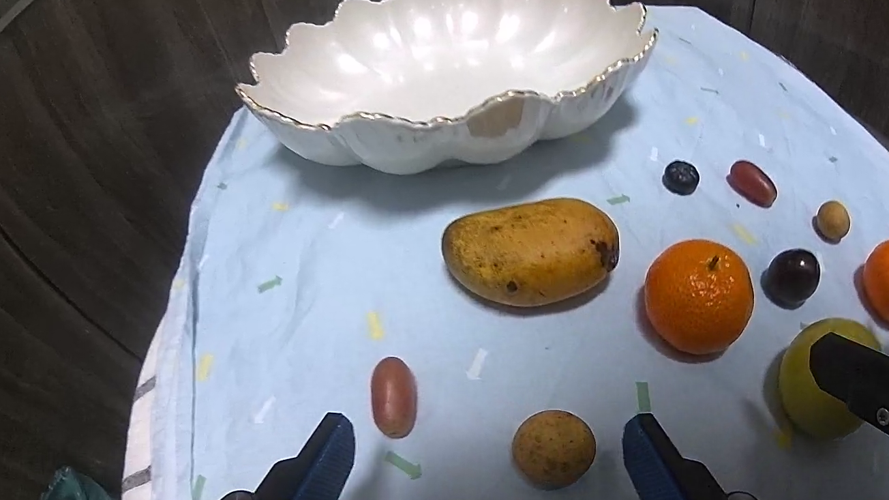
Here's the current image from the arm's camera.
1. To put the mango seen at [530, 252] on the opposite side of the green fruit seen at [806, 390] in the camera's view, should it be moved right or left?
right
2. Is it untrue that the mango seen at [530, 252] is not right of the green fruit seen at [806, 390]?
no
